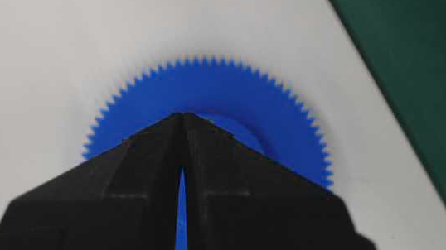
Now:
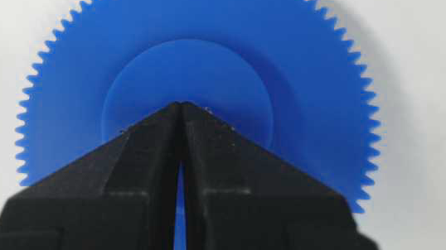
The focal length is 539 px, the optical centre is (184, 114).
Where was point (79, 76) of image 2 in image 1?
hidden
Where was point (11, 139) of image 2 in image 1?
hidden
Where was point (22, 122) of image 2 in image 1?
hidden
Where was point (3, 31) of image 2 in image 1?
[83, 114]
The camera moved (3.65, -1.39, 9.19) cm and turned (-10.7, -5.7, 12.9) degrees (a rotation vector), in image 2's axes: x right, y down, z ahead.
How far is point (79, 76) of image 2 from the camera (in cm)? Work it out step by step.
Match in image 1: hidden, so can't triangulate
Estimated depth ≈ 17.6 cm
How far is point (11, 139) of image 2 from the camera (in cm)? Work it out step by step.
Match in image 1: hidden, so can't triangulate
Estimated depth ≈ 19.7 cm
